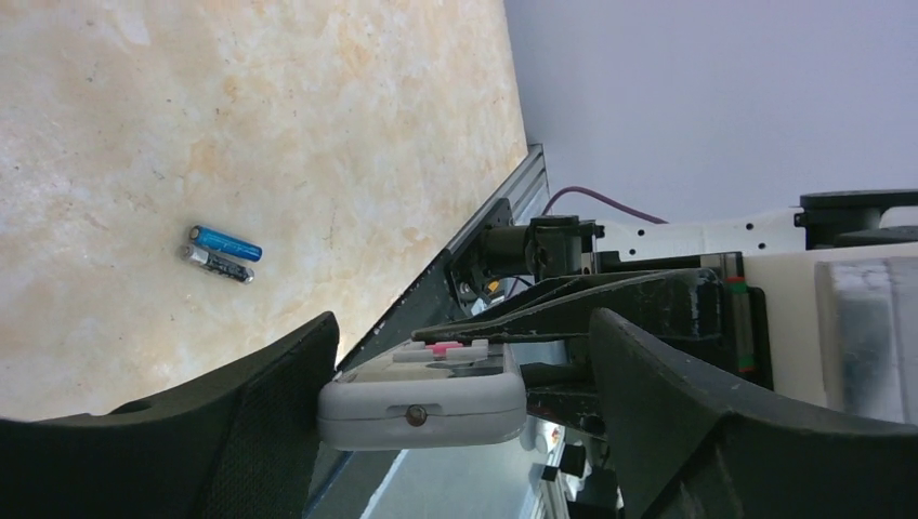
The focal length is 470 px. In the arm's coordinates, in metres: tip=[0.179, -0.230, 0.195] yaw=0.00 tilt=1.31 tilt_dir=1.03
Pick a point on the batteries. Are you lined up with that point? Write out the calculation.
Batteries: pixel (222, 252)
Going straight down, the gripper lands at: (466, 320)
Offset right in the picture ~ 0.039 m (measured parallel to the ground, though from here the point appears left of the landing spot)
Offset up in the picture ~ 0.035 m
Picture right, in the arm's axes = (cos(yaw), sin(yaw)) = (cos(0.00), sin(0.00)) = (1.000, 0.000)
Picture up, in the arm's axes = (-sin(yaw), cos(yaw)) = (0.000, 1.000)
Move = offset right * picture right + offset up * picture up = 0.039 * (1.000, 0.000) + 0.035 * (0.000, 1.000) = (0.039, 0.035) m
Target = tip + move = (0.179, -0.230) + (0.039, 0.035) = (0.218, -0.195) m
Distance to move = sqrt(0.039**2 + 0.035**2) = 0.052 m
Lined up (within 0.02 m)? 0.052 >= 0.02, so no
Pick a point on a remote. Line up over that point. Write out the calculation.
Remote: pixel (422, 395)
Going straight down, the gripper lands at: (466, 320)
Offset right in the picture ~ -0.035 m
Offset up in the picture ~ -0.018 m
Picture right, in the arm's axes = (cos(yaw), sin(yaw)) = (cos(0.00), sin(0.00)) = (1.000, 0.000)
Picture up, in the arm's axes = (-sin(yaw), cos(yaw)) = (0.000, 1.000)
Move = offset right * picture right + offset up * picture up = -0.035 * (1.000, 0.000) + (-0.018) * (0.000, 1.000) = (-0.035, -0.018) m
Target = tip + move = (0.179, -0.230) + (-0.035, -0.018) = (0.144, -0.248) m
Distance to move = sqrt((-0.035)**2 + (-0.018)**2) = 0.039 m
Lined up already (within 0.02 m)? 0.039 >= 0.02, so no
